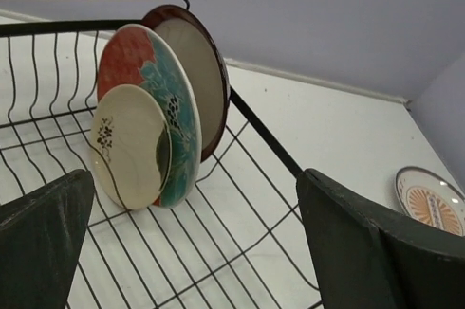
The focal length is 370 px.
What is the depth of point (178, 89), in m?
0.379
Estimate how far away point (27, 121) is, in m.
0.497
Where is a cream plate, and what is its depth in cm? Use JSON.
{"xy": [129, 148], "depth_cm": 45.5}
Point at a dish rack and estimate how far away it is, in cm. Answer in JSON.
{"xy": [208, 276], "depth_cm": 44.3}
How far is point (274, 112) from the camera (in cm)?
73.7
